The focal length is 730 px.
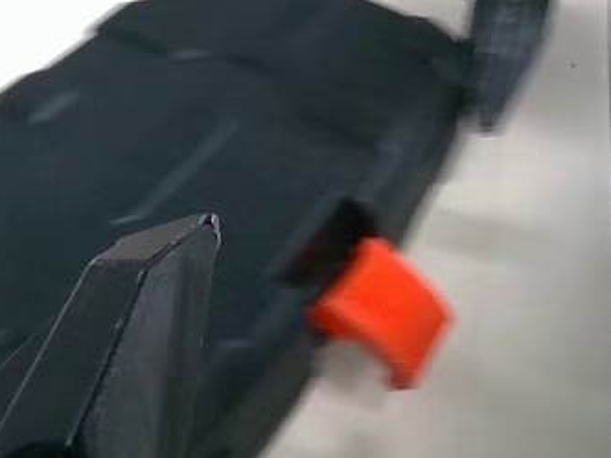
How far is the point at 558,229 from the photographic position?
285mm

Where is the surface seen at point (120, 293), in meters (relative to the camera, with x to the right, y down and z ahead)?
(-0.019, 0.006, 0.075)

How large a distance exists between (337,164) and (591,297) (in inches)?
4.28

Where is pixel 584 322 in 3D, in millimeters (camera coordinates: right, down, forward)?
(102, 35, 260)

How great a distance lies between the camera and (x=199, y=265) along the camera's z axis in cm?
9.8

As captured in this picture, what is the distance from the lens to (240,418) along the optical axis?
0.203m

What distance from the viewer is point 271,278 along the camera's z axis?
0.226 metres

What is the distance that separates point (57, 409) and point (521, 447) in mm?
196

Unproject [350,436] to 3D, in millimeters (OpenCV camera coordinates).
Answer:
(14, 65, 229)

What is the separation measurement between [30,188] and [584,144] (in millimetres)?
226

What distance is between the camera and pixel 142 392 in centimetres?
7.4

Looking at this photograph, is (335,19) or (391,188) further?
(335,19)

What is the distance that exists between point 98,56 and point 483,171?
0.539 feet

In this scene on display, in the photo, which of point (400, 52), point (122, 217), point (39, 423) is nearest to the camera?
point (39, 423)

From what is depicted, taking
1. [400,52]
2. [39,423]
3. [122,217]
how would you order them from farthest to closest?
[400,52] > [122,217] > [39,423]

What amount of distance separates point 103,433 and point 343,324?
0.148 m

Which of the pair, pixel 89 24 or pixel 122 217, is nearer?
pixel 122 217

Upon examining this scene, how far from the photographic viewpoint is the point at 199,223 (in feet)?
0.329

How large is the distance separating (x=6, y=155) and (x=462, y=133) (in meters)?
0.180

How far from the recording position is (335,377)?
24.0 cm

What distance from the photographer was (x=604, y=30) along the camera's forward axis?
0.367 metres

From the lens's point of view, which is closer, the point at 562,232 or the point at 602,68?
the point at 562,232

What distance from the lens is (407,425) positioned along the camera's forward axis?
232 mm
